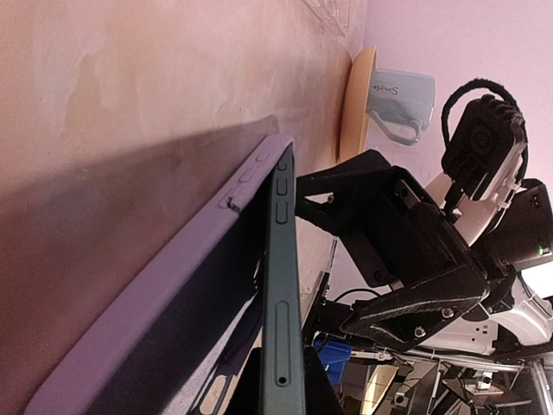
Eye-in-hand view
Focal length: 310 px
[request] Guess how far the point at column 493, row 136 is from the lens. I need it in millimeters.
[reply] 124 millimeters
[request] Guess how far the point at column 312, row 236 is from the lens. I need it in millimeters.
[reply] 340 millimeters
[request] Guess how far the point at column 365, row 195 is from the lens. I need it in millimeters.
[reply] 204 millimeters
[request] Guess how far the point at column 256, row 41 is from the lens. I need it in millimeters.
[reply] 100 millimeters
